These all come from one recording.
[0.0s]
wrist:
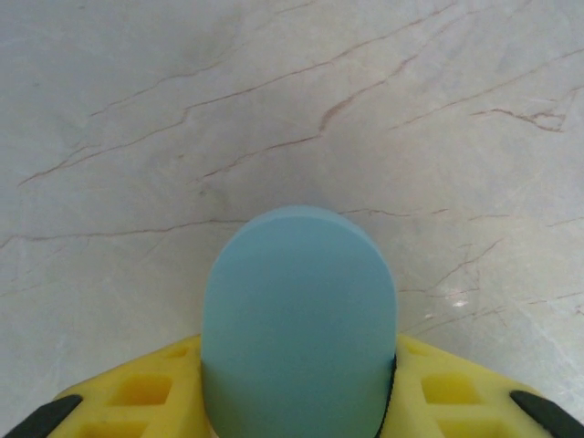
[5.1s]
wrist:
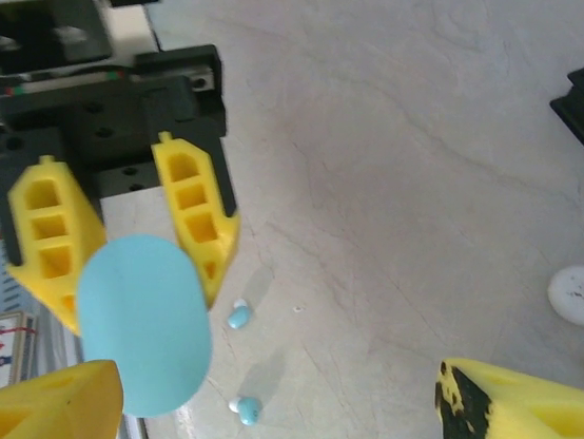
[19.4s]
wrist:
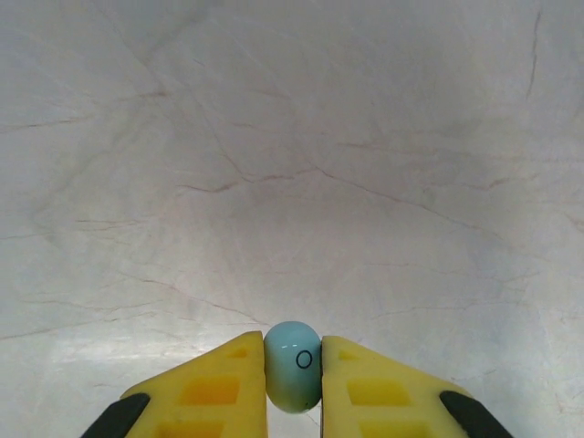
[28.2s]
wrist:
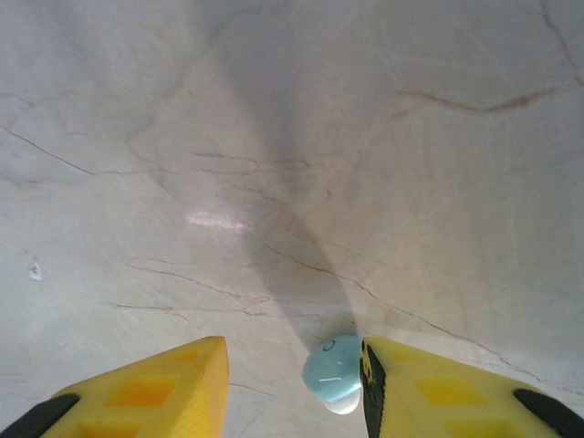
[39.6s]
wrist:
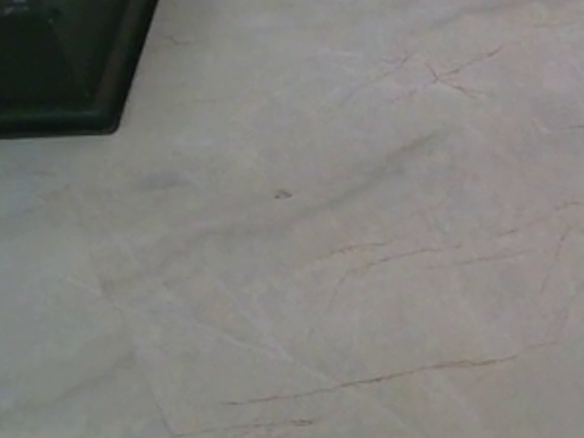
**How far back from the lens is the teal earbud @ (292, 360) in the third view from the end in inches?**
~3.2in

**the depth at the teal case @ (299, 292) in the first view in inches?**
~2.8in

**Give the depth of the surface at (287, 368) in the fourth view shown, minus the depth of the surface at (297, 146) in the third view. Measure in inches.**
-2.3in

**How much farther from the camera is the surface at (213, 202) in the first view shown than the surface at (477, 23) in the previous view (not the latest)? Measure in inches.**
1.0in

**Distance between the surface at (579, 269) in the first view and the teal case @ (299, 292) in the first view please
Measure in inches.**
~3.0in

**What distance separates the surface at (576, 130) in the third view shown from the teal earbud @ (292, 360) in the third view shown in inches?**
~7.7in

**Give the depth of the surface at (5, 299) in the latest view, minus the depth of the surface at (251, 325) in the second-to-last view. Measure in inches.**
3.4in

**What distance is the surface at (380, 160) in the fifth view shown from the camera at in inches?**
~8.2in

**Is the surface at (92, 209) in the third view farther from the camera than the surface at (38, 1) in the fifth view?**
No

